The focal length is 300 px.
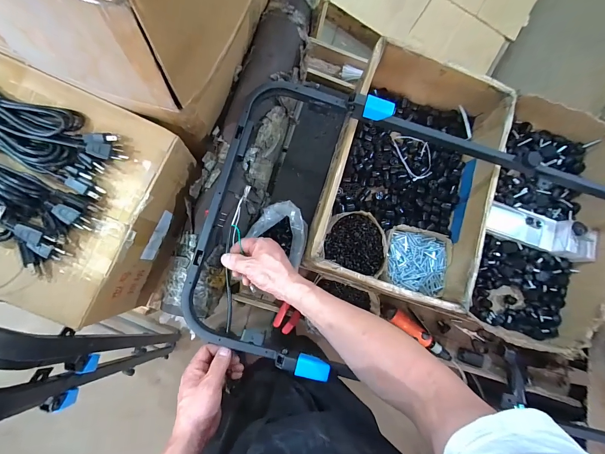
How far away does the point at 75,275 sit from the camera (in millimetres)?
457

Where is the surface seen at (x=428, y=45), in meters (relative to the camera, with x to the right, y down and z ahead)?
(0.676, -0.973, 1.604)

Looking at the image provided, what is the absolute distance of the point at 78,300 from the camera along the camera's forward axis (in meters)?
0.45

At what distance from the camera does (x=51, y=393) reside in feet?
1.56

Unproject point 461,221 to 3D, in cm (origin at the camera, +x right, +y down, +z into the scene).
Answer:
(38.3, -1.3, 72.0)

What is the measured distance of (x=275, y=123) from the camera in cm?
59.3

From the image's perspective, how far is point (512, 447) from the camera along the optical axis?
0.26m

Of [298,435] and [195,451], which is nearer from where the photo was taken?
[298,435]

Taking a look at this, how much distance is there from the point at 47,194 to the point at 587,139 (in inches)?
48.82

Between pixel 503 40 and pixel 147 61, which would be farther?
pixel 503 40

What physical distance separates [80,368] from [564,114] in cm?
120.3

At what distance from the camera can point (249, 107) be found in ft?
1.82

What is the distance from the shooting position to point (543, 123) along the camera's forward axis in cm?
80.8

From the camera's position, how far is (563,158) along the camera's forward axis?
0.86 m

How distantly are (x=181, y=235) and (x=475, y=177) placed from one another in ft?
2.23

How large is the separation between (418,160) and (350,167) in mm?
188

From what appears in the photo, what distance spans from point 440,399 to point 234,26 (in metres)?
0.62

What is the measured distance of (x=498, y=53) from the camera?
1627mm

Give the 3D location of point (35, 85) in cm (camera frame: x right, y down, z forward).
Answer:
(-43.1, -22.8, 48.3)

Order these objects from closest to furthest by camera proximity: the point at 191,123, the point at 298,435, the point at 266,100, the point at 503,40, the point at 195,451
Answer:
the point at 298,435 < the point at 195,451 < the point at 191,123 < the point at 266,100 < the point at 503,40

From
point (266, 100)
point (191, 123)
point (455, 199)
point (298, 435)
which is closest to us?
point (298, 435)

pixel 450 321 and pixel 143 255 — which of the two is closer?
pixel 143 255

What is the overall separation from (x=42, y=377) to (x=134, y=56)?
0.48 m
